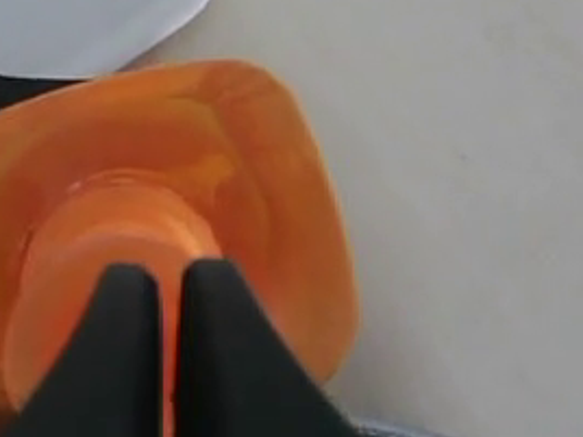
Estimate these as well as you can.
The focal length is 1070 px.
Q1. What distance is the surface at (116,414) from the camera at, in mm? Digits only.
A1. 88

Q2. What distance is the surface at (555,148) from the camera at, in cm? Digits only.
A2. 42.3

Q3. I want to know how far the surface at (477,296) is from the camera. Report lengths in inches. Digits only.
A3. 16.0

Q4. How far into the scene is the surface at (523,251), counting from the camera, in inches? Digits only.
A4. 16.2

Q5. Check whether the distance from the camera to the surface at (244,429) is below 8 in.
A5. yes

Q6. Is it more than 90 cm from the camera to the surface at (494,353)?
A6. no

